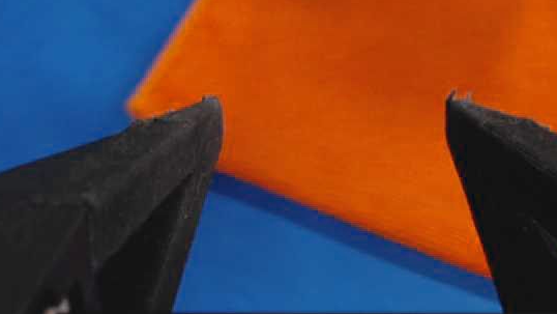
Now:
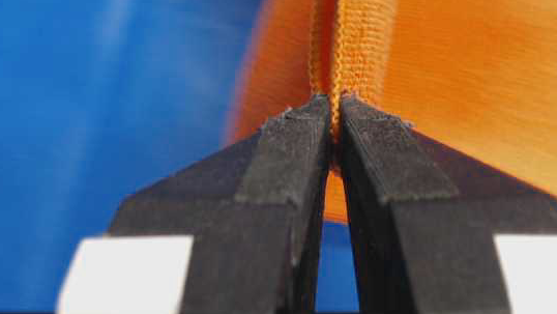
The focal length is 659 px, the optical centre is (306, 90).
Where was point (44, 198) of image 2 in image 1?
hidden
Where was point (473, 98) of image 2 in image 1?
hidden
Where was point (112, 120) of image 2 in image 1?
hidden
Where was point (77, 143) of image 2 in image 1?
hidden
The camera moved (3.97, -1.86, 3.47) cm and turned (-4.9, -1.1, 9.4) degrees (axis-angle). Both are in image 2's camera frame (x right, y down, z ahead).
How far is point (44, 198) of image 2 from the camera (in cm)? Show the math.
Same point in image 1: hidden, so can't triangulate
Estimated depth: about 25.3 cm
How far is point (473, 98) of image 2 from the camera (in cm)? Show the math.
Same point in image 1: hidden, so can't triangulate
Estimated depth: about 23.9 cm
